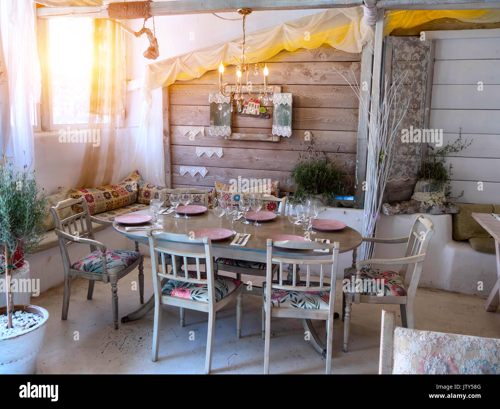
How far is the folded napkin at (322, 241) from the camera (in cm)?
277.7
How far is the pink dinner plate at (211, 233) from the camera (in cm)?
287.5
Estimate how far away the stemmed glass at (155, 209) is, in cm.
310.5
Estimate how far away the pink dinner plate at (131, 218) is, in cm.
318.0
